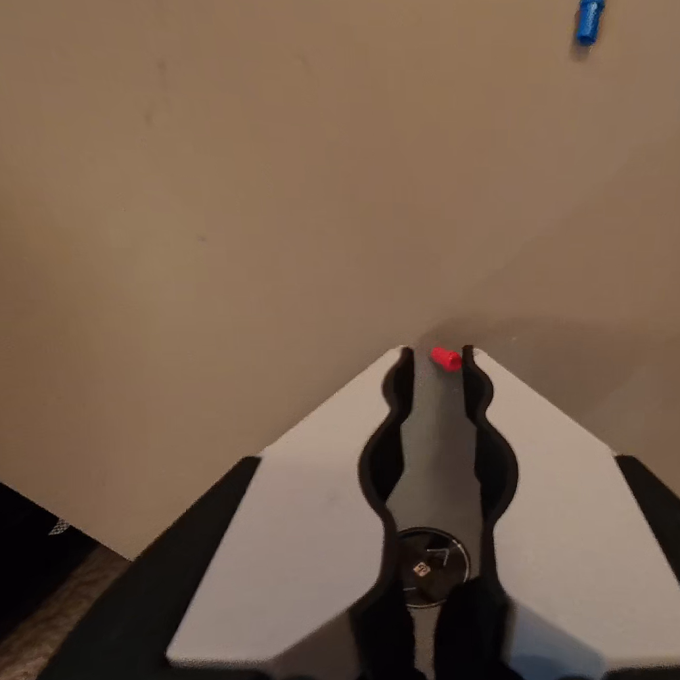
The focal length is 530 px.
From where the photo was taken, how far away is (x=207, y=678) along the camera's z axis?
0.061 m

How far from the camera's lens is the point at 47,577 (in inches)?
12.14

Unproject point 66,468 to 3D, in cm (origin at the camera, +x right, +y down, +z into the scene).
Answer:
(-8.3, 4.3, 18.5)

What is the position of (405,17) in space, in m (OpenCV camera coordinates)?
(0.018, -0.078, 0.141)

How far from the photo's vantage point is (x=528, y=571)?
0.066 metres

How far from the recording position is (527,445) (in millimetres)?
91

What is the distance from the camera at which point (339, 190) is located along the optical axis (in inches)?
6.03

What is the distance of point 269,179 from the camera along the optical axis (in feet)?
0.510

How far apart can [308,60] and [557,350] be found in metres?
0.103

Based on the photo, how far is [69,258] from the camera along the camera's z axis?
16.8 cm

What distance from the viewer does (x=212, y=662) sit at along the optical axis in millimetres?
63

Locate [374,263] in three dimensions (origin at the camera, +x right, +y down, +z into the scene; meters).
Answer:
(0.012, -0.021, 0.156)

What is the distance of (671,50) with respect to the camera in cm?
13.2
